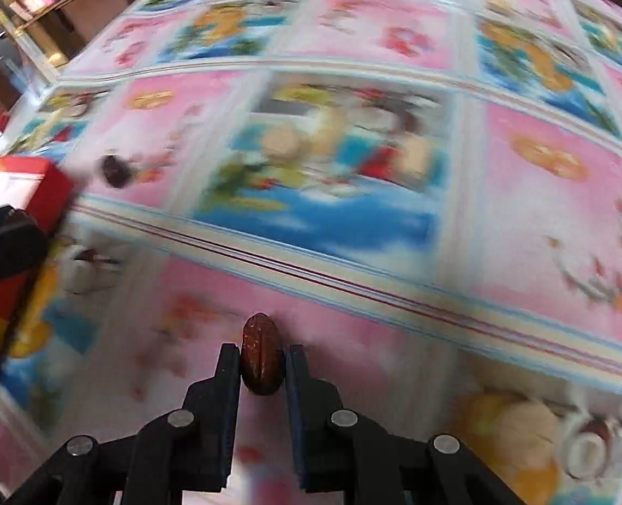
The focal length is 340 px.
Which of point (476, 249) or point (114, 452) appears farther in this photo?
point (476, 249)

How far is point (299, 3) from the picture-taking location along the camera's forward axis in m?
0.267

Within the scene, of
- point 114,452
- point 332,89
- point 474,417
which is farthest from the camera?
point 332,89

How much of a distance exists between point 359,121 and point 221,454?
176 mm

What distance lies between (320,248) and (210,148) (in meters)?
0.098

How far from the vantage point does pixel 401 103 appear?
0.185 m

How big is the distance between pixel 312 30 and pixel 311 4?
0.061 meters

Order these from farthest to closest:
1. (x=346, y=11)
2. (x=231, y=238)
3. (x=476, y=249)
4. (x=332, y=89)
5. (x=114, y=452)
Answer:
1. (x=346, y=11)
2. (x=332, y=89)
3. (x=231, y=238)
4. (x=476, y=249)
5. (x=114, y=452)

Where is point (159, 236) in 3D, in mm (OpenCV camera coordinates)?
(-82, -9, 170)

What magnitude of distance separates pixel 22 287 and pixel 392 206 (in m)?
0.234

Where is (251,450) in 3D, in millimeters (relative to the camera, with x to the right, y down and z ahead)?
(-22, 80, 117)

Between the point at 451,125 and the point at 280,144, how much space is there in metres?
0.100

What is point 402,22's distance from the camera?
0.749ft

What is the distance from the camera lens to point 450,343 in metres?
0.127

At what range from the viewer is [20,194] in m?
0.202

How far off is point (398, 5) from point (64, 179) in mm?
318

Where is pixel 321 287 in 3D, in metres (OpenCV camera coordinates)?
(0.005, 0.015, 0.146)

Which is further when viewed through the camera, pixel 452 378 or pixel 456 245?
pixel 456 245

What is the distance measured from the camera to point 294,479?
110 mm

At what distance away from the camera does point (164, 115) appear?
8.60 inches

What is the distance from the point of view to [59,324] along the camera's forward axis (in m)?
0.154

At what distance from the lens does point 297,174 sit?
17.4 centimetres

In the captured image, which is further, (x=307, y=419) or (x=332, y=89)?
(x=332, y=89)
